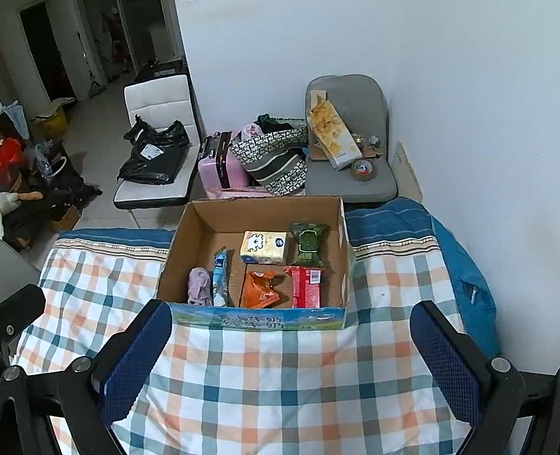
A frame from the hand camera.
> how far apart the spot at [154, 69] and the spot at [291, 325]
I need it in centimetres. Round it. Digits only.
407
> how far apart the spot at [58, 193] and the spot at [326, 321]
I need it in centimetres. Round it. Digits only.
215
> how far apart the spot at [502, 114] and the spot at [103, 165]
I need it in centimetres. Round it. Digits only.
281
> So how much further back is the spot at [103, 165] than the spot at [466, 52], then? I need it in centimetres. Round it. Digits only.
176
> Estimate how far from the lens the spot at [502, 114] is. I need it in centimetres. Round it. Digits only.
43
> Compared with the spot at [291, 325], is the spot at [58, 193] farther from the camera? Answer yes or no.
yes
